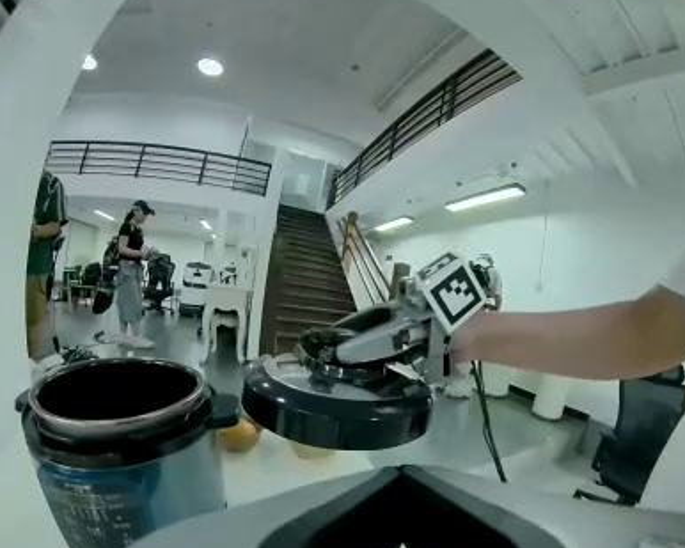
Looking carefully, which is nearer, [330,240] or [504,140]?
[504,140]

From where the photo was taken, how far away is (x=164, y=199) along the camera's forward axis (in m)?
5.568

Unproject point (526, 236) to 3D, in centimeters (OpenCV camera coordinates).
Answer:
(217.9, -55.2, 285.5)

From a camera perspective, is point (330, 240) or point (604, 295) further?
point (330, 240)

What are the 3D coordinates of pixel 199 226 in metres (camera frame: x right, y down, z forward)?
(-3.542, -1.283, 6.647)

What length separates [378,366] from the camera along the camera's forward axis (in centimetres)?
31.7

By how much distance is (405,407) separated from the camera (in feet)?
0.817

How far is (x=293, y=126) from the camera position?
659.0cm

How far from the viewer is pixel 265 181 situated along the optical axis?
637.1 cm

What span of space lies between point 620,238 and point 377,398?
3.044 meters

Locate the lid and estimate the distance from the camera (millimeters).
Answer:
[338, 408], 229 millimeters

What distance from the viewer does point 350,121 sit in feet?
22.018

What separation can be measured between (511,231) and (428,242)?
5.443 feet

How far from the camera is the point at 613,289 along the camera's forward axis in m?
1.791

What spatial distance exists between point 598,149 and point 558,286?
1455 mm

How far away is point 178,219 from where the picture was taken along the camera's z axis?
6.443m

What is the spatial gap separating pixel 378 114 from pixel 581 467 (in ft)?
26.755

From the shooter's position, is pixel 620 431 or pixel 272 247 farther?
pixel 272 247
